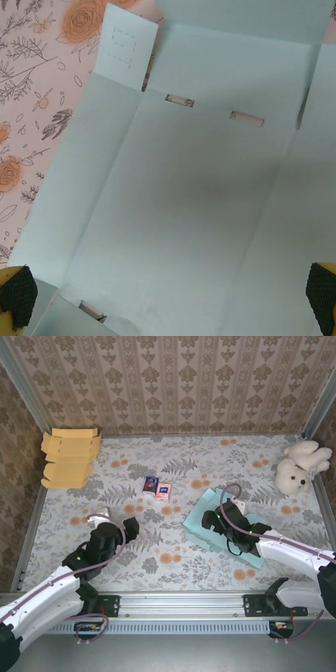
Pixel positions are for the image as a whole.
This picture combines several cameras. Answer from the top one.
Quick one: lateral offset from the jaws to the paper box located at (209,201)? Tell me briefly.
My estimate is 24 mm right.
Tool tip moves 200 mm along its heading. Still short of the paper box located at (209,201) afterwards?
No.
